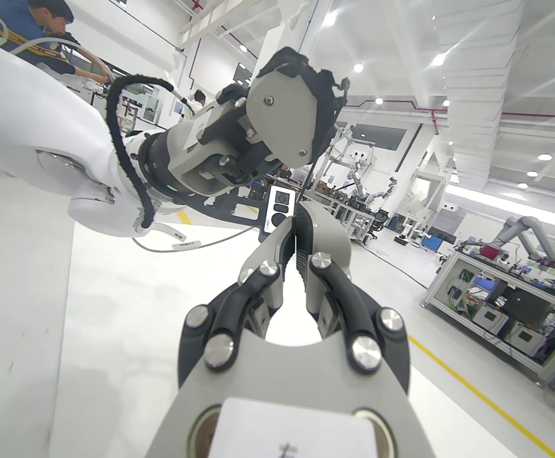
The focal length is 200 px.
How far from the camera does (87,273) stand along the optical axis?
1.180 feet

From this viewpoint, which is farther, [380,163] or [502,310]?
[380,163]

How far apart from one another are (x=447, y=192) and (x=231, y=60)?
26.408 feet

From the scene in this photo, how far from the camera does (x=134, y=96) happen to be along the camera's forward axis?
5.06m

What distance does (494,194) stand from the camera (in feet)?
17.95

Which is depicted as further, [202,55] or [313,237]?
[202,55]

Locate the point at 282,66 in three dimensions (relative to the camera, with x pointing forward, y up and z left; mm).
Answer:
(97, 74, 6)

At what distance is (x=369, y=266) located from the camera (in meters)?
3.39

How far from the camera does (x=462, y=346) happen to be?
2.09 m

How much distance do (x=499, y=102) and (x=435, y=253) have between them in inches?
159.68

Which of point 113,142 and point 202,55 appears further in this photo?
point 202,55

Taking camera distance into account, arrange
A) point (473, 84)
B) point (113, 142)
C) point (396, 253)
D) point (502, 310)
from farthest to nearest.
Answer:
point (396, 253) > point (473, 84) > point (502, 310) > point (113, 142)

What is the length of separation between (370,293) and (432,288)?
100.8cm

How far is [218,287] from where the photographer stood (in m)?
0.47

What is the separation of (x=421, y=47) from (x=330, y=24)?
205.2 centimetres

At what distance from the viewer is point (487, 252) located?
8.599 ft

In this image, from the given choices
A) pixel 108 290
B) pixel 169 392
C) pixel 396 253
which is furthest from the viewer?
pixel 396 253

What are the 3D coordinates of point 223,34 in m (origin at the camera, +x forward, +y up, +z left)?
(5.770, 5.367, 2.126)

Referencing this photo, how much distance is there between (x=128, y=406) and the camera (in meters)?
0.23

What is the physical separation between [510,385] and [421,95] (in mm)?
5465

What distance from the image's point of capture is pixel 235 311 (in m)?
0.07

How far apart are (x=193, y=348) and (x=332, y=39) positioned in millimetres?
6424

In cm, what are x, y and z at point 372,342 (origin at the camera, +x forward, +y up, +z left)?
(5.6, -3.7, -2.3)
